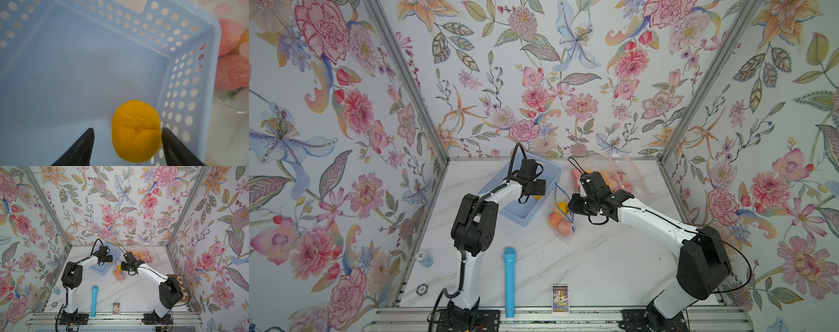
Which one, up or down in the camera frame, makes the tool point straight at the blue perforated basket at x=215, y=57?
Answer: up
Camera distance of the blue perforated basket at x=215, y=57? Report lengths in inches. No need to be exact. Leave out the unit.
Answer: 4
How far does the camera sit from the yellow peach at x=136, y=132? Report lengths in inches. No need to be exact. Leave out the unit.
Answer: 4
